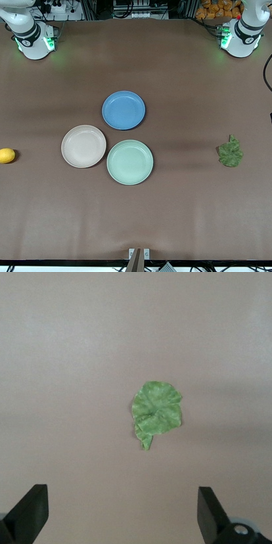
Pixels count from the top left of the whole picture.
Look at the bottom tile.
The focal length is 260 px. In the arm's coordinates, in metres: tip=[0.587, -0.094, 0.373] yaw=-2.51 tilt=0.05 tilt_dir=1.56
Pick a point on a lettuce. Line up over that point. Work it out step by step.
Lettuce: pixel (157, 409)
Where the gripper would land: (139, 410)
Gap right in the picture ≈ 0.036 m
Gap up in the picture ≈ 0.001 m
Picture right, in the arm's axes = (cos(yaw), sin(yaw)) = (cos(-2.51), sin(-2.51)) = (-0.807, -0.590)
Picture up, in the arm's axes = (-sin(yaw), cos(yaw)) = (0.590, -0.807)
Move = gap right · picture right + gap up · picture up = 0.036 · (-0.807, -0.590) + 0.001 · (0.590, -0.807) = (-0.028, -0.022) m
Target = tip + move = (0.587, -0.094) + (-0.028, -0.022) = (0.559, -0.116) m
Distance to move = √((-0.028)² + (-0.022)²) = 0.036 m
Lined up to begin with (within 0.02 m)? 0.036 ≥ 0.02, so no
